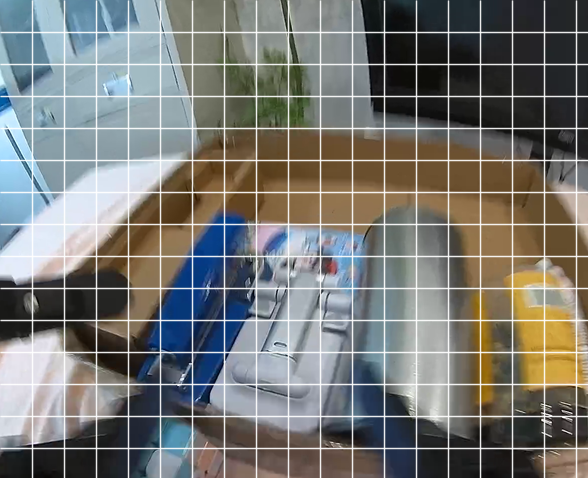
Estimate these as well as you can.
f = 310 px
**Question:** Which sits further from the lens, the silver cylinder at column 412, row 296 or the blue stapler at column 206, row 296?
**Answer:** blue stapler

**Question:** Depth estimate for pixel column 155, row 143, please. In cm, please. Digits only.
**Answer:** 86.2

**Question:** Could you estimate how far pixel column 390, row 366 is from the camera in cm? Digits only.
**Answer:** 13.9

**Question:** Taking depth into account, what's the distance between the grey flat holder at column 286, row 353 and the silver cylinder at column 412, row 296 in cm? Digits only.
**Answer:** 8.3

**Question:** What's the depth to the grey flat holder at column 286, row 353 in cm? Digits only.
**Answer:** 18.0

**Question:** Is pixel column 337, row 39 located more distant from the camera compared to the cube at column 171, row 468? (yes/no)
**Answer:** yes

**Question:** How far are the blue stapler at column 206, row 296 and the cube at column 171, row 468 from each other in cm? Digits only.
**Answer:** 10.9

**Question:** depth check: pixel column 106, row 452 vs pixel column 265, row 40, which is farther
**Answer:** pixel column 265, row 40

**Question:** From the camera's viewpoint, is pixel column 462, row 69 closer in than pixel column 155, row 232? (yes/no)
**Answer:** no

